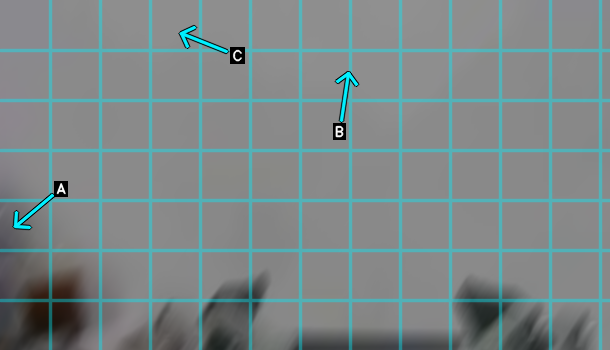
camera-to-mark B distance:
66.4 centimeters
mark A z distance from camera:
77.5 centimeters
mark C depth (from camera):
71.0 centimeters
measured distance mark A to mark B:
55.0 centimeters
